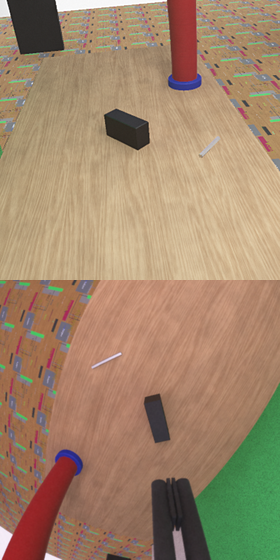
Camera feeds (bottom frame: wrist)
Does the end effector need a leftward or rightward shift to align with the driver bit located at (x=107, y=360)? Tell me briefly.
That's left.
Is the block located at (x=156, y=418) less than 0.4m away from the gripper tips or not?
Yes.
I'd like to know the vertical offset, gripper frame, from my fingers' line to the driver bit located at (x=107, y=360). In metres, please. Tell me briefly.
A correction of 0.053m up.
